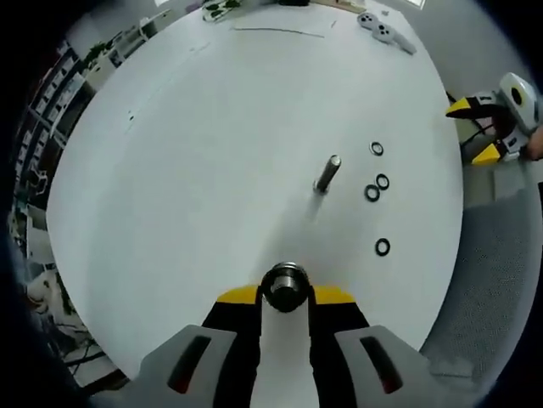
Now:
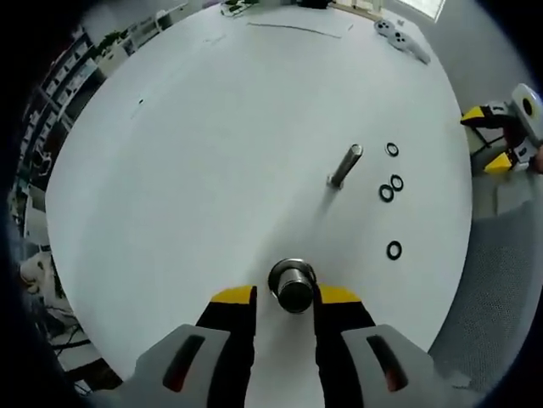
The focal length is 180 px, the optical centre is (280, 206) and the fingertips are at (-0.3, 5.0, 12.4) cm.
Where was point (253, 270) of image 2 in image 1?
[252, 273]
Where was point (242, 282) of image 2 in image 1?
[246, 283]
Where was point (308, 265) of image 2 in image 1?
[300, 267]
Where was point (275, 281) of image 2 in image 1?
[268, 285]
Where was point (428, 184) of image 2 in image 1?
[416, 179]
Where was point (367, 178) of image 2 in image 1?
[353, 180]
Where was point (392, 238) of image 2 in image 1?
[379, 235]
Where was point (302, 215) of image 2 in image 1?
[294, 219]
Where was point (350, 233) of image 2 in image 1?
[339, 234]
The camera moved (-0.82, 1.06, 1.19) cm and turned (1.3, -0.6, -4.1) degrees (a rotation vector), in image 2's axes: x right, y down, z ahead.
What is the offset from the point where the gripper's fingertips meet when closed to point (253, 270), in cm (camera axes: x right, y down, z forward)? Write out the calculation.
Match in image 1: (252, 273)
Lens distortion: small
Corrected for the turn = (252, 273) rotated by (-1.3, 0.6, 4.1) degrees = (249, 275)
Disparity in y = 275 − 270 = 5 px, too small to triangulate
Depth ≈ 15.2 cm
Right of the camera ≈ -2.5 cm
Down from the camera ≈ 5.7 cm
From the fingertips = (right, down, depth) − fingertips = (-2.5, 5.7, 15.2) − (-0.3, 5.0, 12.4) = (-2.2, 0.7, 2.8) cm
Would the fingertips close on that exact spot? no
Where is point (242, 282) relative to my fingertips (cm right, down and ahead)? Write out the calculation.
Match in image 1: (246, 283)
Lens distortion: small
Corrected for the turn = (246, 283) rotated by (-1.3, 0.6, 4.1) degrees = (242, 285)
Disparity in y = 285 − 282 = 3 px, too small to triangulate
Depth ≈ 15.0 cm
Right of the camera ≈ -3.5 cm
Down from the camera ≈ 6.8 cm
From the fingertips = (right, down, depth) − fingertips = (-3.5, 6.8, 15.0) − (-0.3, 5.0, 12.4) = (-3.2, 1.8, 2.6) cm
Would the fingertips close on that exact spot? no
